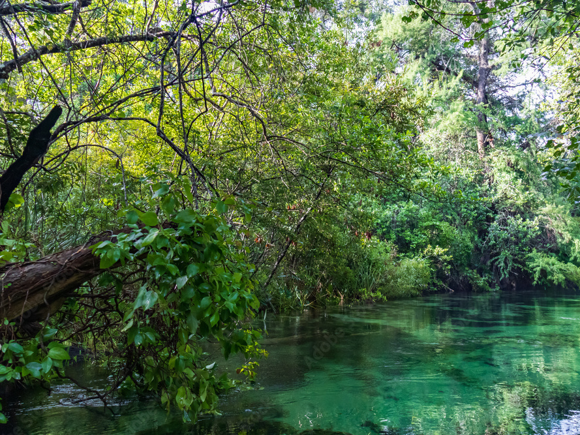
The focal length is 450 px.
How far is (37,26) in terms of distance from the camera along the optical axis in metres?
3.06

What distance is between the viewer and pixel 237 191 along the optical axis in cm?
488

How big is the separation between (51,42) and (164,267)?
2797mm

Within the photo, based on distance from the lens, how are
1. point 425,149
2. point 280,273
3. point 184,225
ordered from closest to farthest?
point 184,225
point 280,273
point 425,149

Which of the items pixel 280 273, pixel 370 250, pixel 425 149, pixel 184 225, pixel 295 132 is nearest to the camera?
pixel 184 225

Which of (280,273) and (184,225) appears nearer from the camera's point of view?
(184,225)

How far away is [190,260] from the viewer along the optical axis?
2.10m

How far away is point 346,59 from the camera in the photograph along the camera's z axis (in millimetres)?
7113

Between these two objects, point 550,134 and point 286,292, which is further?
point 286,292

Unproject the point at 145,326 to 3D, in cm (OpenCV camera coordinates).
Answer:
(-78, 59, 244)

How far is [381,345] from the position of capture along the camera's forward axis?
6378mm

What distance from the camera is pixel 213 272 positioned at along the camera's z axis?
7.03ft

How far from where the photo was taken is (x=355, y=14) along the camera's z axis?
23.4ft

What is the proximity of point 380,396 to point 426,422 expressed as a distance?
0.67m

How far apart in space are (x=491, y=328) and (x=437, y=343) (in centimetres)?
208

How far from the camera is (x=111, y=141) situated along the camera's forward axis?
5252 millimetres

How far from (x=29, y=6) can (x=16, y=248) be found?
5.53 ft

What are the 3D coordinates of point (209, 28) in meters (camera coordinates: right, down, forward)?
(-0.56, -1.33, 3.17)

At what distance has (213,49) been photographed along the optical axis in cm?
401

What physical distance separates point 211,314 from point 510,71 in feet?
58.7

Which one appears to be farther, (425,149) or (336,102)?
(425,149)

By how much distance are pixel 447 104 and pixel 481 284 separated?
7.09 metres

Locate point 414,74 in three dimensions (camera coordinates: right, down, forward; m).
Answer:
(4.83, -5.56, 17.45)
